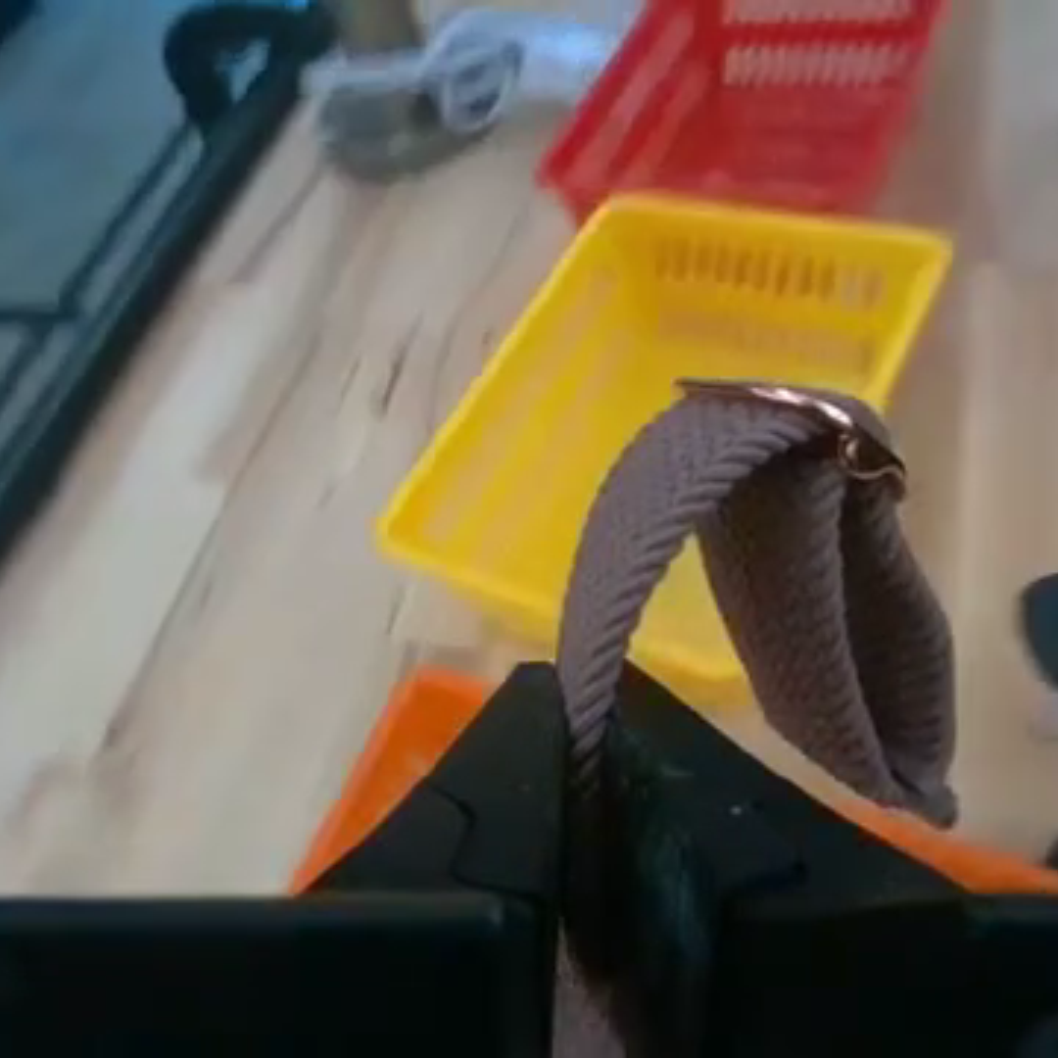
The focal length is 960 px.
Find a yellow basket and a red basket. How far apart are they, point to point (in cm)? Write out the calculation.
Yellow basket: pixel (700, 289), depth ≈ 31.4 cm
Red basket: pixel (747, 104), depth ≈ 41.5 cm
Gap in the image plane ≈ 11.6 cm
Depth gap = 41.5 − 31.4 = 10.1 cm
Total distance = √(gap in the image plane² + depth gap²) = √(11.6² + 10.1²) = 15.4 cm
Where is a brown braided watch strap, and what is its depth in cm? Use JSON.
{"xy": [856, 715], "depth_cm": 11.7}
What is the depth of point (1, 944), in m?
0.034
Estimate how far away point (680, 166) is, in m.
0.403
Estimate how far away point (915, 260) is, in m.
0.268
